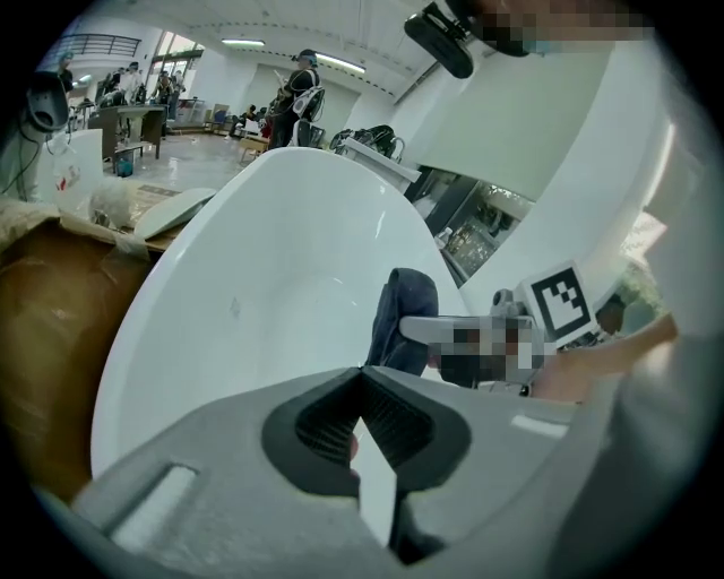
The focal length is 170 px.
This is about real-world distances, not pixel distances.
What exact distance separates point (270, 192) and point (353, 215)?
413 millimetres

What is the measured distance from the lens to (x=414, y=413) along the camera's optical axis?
61mm

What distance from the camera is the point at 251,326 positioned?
47.2 cm

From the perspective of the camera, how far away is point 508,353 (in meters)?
0.12

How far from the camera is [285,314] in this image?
0.67m

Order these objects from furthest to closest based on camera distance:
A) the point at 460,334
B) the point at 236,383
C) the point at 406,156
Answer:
the point at 406,156 > the point at 236,383 > the point at 460,334

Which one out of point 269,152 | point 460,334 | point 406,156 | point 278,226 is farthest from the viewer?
point 406,156

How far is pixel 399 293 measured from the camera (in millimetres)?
184

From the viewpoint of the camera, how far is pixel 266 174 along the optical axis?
427 mm

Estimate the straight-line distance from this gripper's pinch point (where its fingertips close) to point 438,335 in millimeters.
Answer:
77

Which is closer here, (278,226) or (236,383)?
(236,383)

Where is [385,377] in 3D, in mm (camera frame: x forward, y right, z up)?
(89, 13, -51)

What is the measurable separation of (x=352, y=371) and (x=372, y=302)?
2.130 feet

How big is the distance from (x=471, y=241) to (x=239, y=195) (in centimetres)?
166.6

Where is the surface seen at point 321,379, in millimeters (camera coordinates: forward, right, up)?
(86, -22, -51)

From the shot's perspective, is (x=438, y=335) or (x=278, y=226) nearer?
(x=438, y=335)

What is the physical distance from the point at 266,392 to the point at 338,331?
0.65 metres

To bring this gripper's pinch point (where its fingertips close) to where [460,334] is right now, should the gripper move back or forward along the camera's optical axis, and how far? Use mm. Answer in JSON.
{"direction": "forward", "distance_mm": 28}

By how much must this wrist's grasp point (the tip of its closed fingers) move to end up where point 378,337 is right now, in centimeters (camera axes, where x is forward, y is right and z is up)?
(7.9, 1.1, -0.4)

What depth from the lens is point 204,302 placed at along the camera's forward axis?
0.25 metres

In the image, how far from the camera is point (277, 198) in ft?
1.82

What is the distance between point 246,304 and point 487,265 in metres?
0.70

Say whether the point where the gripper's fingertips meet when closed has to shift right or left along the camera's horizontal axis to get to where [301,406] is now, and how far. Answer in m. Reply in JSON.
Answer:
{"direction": "left", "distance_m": 0.033}

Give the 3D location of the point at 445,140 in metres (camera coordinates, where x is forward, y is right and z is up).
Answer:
(1.073, 0.694, 1.220)

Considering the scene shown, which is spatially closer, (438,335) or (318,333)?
(438,335)

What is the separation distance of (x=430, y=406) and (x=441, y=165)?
4.871 feet

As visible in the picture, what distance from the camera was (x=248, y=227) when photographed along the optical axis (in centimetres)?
39.0
